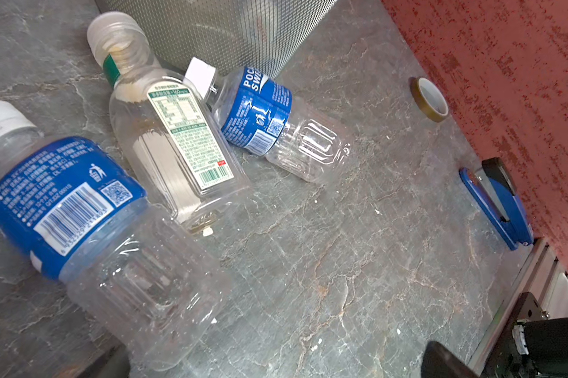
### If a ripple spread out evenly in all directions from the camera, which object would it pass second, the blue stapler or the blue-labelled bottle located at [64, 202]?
The blue stapler

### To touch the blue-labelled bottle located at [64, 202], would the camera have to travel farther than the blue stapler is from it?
No

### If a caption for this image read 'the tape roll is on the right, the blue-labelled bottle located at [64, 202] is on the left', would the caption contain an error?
No

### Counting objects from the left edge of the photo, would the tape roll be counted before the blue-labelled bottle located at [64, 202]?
No

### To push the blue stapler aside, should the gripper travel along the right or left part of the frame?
Right

